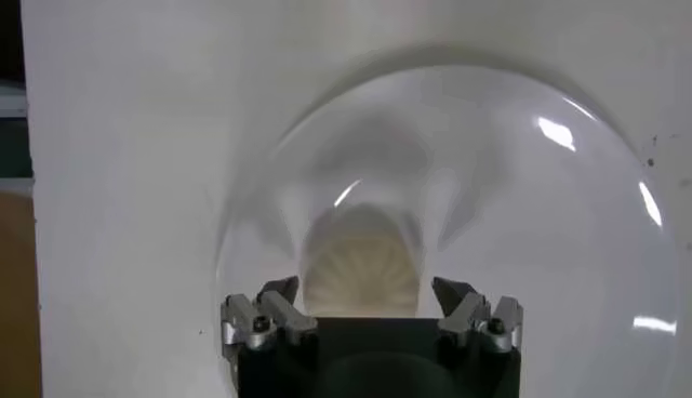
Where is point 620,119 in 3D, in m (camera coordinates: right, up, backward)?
(0.189, 0.057, -0.245)

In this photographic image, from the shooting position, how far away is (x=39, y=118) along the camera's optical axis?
0.763 ft

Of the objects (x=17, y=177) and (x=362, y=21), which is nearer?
(x=362, y=21)

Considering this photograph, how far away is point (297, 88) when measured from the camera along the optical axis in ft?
0.774

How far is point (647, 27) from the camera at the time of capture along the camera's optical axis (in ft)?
0.797

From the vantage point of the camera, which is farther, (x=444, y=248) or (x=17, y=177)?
(x=17, y=177)

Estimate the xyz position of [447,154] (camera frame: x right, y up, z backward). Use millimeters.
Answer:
(65, 31, -237)

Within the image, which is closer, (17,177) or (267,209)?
(267,209)

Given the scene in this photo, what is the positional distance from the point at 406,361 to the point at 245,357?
62mm

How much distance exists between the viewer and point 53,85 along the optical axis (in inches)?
9.12

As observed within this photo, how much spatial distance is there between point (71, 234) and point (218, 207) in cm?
10.1

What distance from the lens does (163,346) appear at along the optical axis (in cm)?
24.4

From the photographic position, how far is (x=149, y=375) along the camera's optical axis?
245mm

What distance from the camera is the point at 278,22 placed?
233 millimetres

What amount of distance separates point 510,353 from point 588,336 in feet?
0.504

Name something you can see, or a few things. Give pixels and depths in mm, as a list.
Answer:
- bun [360, 268]: 256 mm

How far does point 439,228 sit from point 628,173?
137 mm

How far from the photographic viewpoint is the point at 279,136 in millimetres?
237
